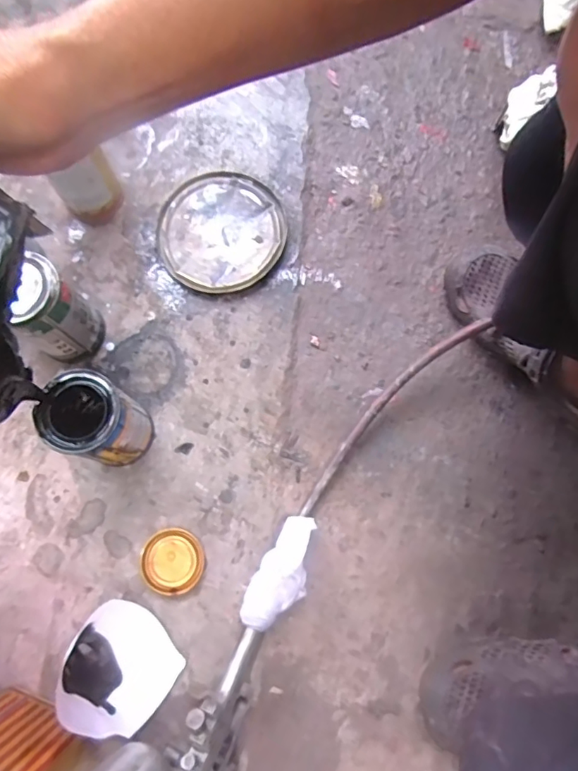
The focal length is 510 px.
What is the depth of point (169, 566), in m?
0.535
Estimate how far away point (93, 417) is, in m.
0.473
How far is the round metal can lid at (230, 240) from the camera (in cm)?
61.7
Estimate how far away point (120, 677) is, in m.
0.448
